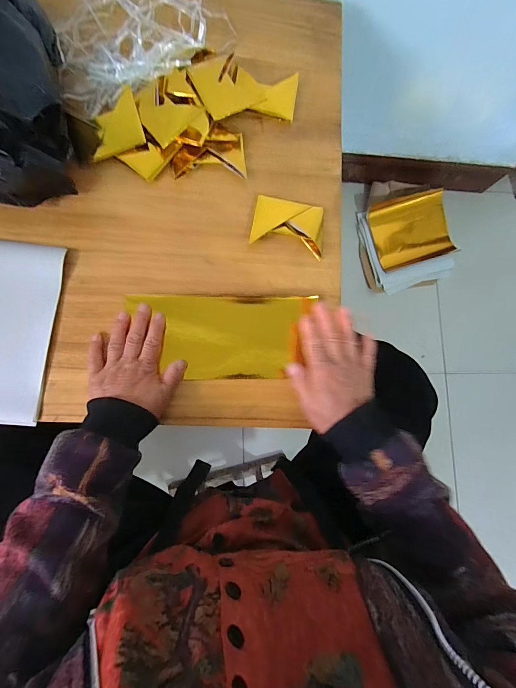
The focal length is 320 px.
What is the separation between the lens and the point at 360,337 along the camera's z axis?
381 millimetres

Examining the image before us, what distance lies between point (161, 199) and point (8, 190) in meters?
0.168

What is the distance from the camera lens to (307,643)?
19.6 cm

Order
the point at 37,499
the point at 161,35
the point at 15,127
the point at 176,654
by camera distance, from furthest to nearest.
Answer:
the point at 161,35
the point at 15,127
the point at 37,499
the point at 176,654

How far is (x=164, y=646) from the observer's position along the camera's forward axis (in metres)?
0.186

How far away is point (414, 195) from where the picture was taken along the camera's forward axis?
0.946 metres

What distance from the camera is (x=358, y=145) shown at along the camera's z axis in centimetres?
86.9

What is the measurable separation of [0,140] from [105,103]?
0.529 feet

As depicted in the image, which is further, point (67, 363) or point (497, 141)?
point (497, 141)

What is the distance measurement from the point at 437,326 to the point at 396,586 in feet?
2.794

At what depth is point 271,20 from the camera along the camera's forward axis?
48.6 cm

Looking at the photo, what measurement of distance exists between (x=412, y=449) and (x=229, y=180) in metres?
0.405

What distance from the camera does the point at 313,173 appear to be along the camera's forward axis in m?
0.456

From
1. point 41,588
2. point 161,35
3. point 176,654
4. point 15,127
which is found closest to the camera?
point 176,654

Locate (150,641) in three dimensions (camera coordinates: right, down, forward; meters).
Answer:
(-0.064, 0.175, 0.186)

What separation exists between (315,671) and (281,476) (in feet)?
0.889

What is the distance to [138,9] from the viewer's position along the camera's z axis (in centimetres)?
44.9

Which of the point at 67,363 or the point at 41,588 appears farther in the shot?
the point at 67,363

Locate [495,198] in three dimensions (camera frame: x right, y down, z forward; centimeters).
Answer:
(79.2, -48.5, 105.0)

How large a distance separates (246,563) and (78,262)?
389mm

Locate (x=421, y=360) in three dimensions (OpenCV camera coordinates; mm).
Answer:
(476, 47, 916)

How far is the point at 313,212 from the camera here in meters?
0.440

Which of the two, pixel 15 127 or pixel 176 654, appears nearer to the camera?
pixel 176 654
